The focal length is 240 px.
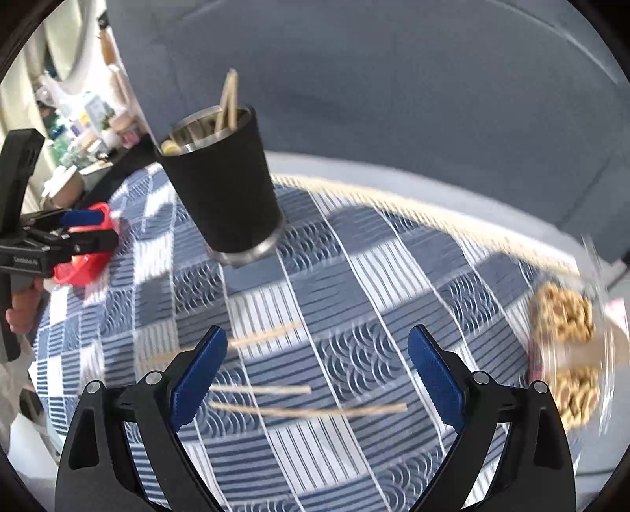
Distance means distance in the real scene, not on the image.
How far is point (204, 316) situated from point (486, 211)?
423mm

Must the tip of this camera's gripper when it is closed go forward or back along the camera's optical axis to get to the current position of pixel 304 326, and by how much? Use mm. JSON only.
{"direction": "forward", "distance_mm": 112}

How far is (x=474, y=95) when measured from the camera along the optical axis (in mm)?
190

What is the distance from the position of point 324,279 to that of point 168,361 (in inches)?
8.15

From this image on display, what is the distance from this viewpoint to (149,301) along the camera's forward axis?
270mm

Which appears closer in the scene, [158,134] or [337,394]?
[337,394]

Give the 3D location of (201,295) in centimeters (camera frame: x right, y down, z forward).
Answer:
(-13.7, 3.9, 26.9)

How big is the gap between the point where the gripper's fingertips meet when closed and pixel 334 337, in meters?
0.111

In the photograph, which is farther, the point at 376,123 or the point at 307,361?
the point at 376,123

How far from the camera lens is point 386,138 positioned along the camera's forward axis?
30.3 centimetres

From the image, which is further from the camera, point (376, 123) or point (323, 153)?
point (323, 153)

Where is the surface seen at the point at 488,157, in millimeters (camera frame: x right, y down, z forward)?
(239, -145, 247)

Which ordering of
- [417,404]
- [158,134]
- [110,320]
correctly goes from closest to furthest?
[417,404]
[110,320]
[158,134]

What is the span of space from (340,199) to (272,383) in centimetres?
25.1

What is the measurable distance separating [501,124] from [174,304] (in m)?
0.474

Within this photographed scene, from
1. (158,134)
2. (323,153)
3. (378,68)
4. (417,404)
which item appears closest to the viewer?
(417,404)

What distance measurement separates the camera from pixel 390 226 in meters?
0.301

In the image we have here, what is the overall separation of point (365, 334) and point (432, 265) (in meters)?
0.118

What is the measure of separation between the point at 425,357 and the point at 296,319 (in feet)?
0.553

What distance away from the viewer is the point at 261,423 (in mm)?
190

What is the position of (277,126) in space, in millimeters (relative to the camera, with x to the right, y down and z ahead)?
(-62, -226, 352)

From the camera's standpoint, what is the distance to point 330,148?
357 millimetres

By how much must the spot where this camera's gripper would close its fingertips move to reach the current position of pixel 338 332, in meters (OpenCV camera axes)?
(0.023, 0.032, 0.106)

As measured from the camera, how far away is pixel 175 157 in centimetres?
15.8

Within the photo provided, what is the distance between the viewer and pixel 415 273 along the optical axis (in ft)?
0.861

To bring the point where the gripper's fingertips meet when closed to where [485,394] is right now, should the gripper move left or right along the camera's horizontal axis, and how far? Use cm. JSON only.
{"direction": "right", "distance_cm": 5.5}

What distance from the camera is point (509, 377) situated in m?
0.180
